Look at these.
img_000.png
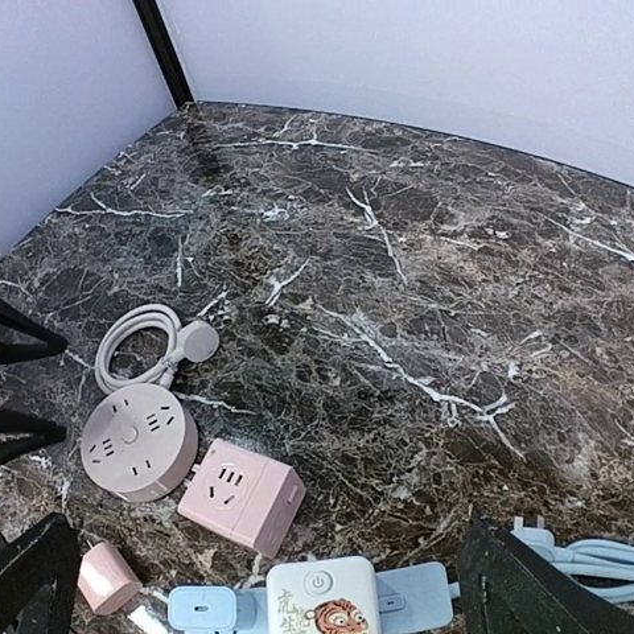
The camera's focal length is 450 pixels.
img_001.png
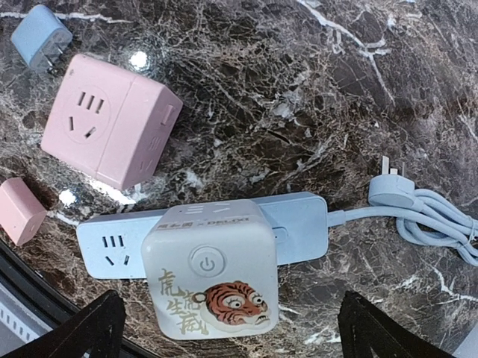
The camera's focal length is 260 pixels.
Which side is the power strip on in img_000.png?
right
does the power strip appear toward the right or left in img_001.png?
left
